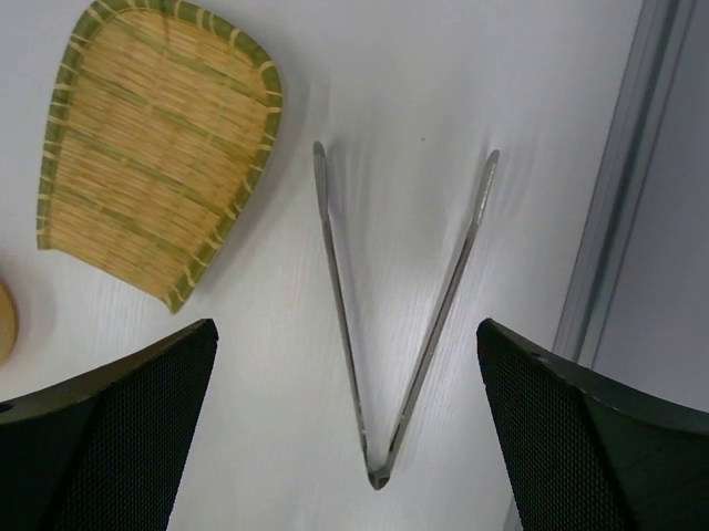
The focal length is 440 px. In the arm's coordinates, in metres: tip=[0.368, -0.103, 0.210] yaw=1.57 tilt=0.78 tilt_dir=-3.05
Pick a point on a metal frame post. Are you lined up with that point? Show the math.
Metal frame post: pixel (620, 199)
Going straight down, the gripper lands at: (369, 270)
Offset right in the picture ~ 0.185 m
Offset up in the picture ~ 0.056 m
Picture right, in the arm's axes = (cos(yaw), sin(yaw)) = (cos(1.57), sin(1.57)) = (0.001, 1.000)
Picture up, in the arm's axes = (-sin(yaw), cos(yaw)) = (-1.000, 0.001)
Move = offset right * picture right + offset up * picture up = 0.185 * (0.001, 1.000) + 0.056 * (-1.000, 0.001) = (-0.056, 0.185) m
New position = tip + move = (0.368, -0.103) + (-0.056, 0.185) = (0.312, 0.082) m
Length of the move = sqrt((-0.056)**2 + 0.185**2) = 0.193 m
Lined up (within 0.02 m)? 0.193 >= 0.02, so no
